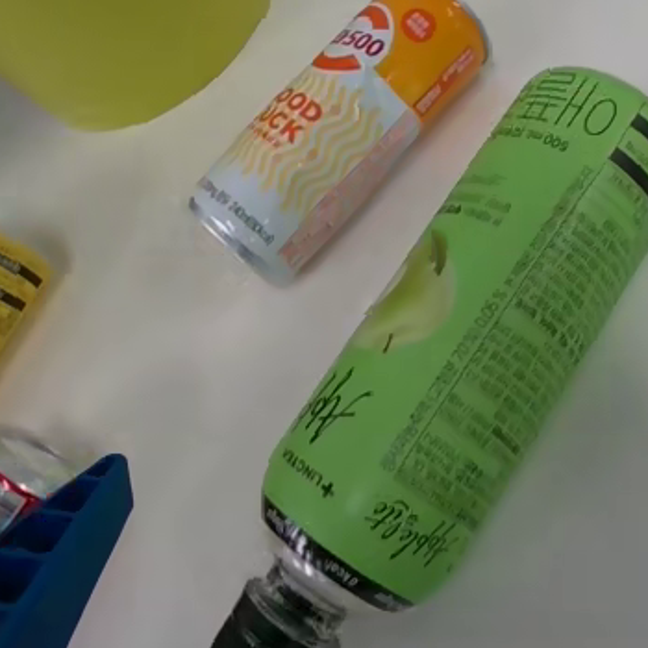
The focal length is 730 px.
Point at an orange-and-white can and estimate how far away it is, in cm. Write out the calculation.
Position in the image: (339, 128)
Edges: (295, 78), (393, 168)
Apparent span = sqrt((393 - 295)^2 + (168 - 78)^2) = 133 px
Physical span ≈ 5.2 cm
Depth = focal length * physical span / apparent span = 730 * 5.2 / 133 = 28.5 cm
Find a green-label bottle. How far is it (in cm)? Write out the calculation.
Position in the image: (487, 330)
Edges: (352, 334), (527, 452)
Apparent span = sqrt((527 - 352)^2 + (452 - 334)^2) = 211 px
Physical span ≈ 6.1 cm
Depth = focal length * physical span / apparent span = 730 * 6.1 / 211 = 21.1 cm
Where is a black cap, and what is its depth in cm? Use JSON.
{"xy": [278, 641], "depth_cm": 19.5}
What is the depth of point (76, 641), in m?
0.27
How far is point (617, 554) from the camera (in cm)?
21.6
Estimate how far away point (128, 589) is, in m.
0.27
